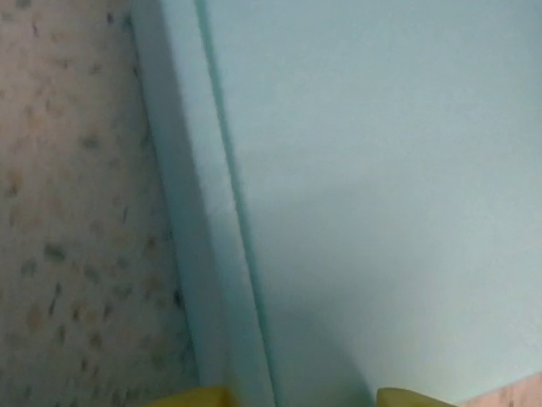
how far away is the box at (439,165) from the camera in this shot Answer: about 10.6 cm
Depth to point (305,148), please. Answer: about 9.7 cm
How far does the camera sit from point (218,348)? Answer: about 9.6 cm
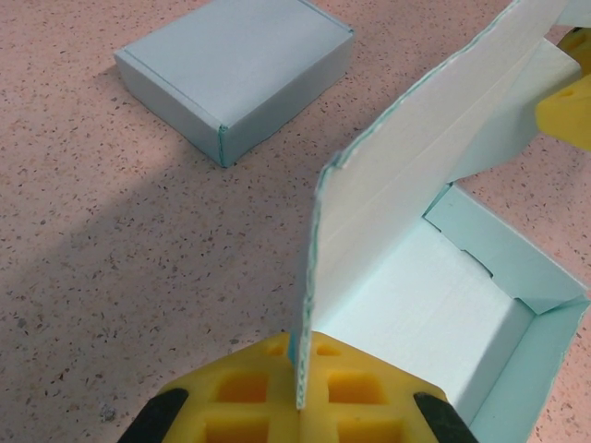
how far away is point (202,66) from the camera in this shot Answer: about 24.9 cm
Depth to point (388,34), please. Answer: about 36.0 cm
How far does the camera sit from point (473,237)? Answer: about 23.7 cm
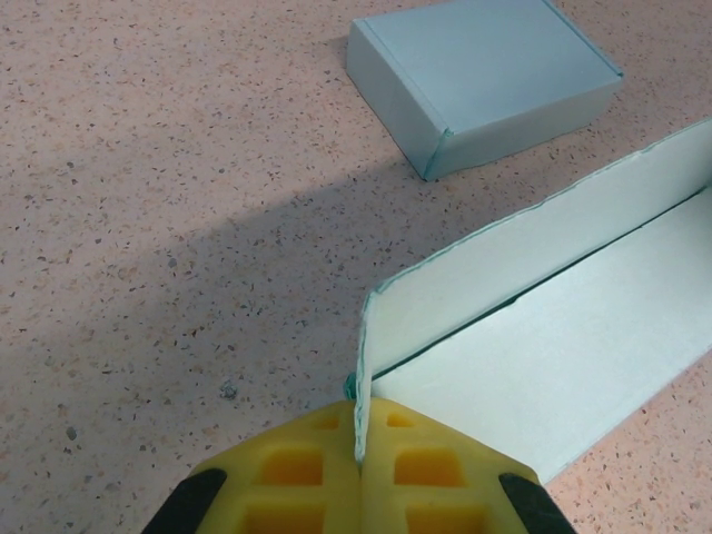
how far away is the long inner panel at (556,334) from the camera in this shot Answer: about 17.8 cm
Depth to point (169,450), please. Answer: about 18.0 cm
How far does the camera sit from point (223,246)? Answer: about 22.7 cm
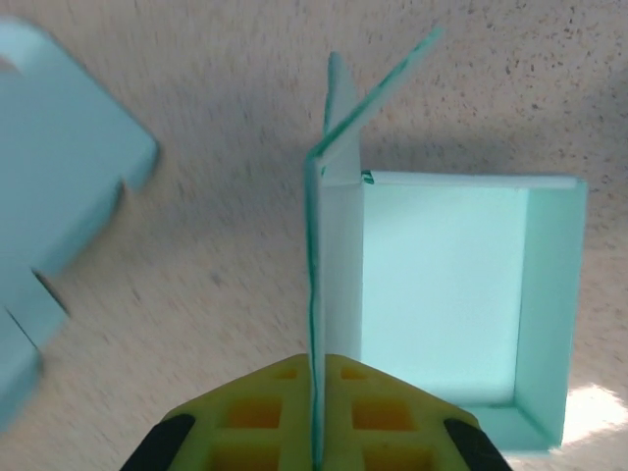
how far away is point (186,272) from the camera in this shot Answer: about 28.4 cm
Depth to point (3,177), please. Answer: about 31.4 cm
How far does the camera sit from the paper box at (442,285)? Answer: about 23.6 cm
